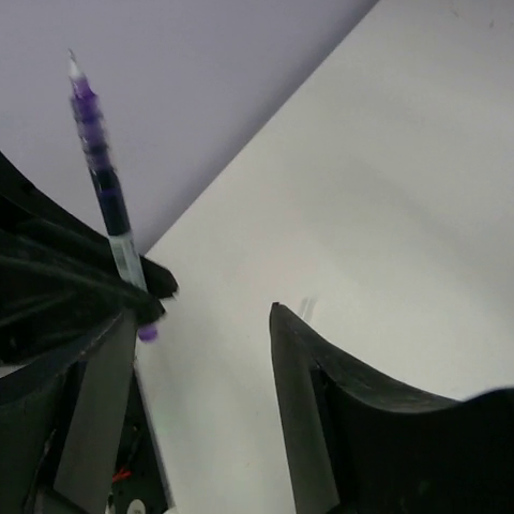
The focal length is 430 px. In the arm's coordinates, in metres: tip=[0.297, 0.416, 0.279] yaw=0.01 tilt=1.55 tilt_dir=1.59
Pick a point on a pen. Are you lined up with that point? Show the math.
Pen: at (103, 193)
Where the gripper would land if lowered straight down: (432, 452)
Error right in the image: about -0.011 m
Error up in the image: about 0.035 m
Image right, in the arm's axes = (cos(yaw), sin(yaw)) = (cos(0.01), sin(0.01)) = (1.000, 0.010)
Image up, in the arm's axes = (-sin(yaw), cos(yaw)) = (-0.010, 1.000)
Move = error right * image right + error up * image up = -0.011 * (1.000, 0.010) + 0.035 * (-0.010, 1.000) = (-0.011, 0.035) m
Goal = tip + move = (0.297, 0.416) + (-0.011, 0.035) = (0.286, 0.451) m
Distance to move = sqrt((-0.011)^2 + 0.035^2) = 0.037 m
Lined up (within 0.02 m)? 0.037 >= 0.02, so no
